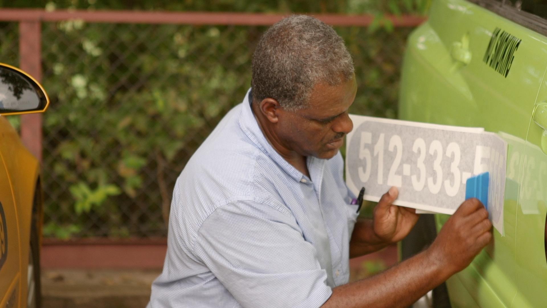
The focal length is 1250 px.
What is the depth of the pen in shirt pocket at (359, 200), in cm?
426.6
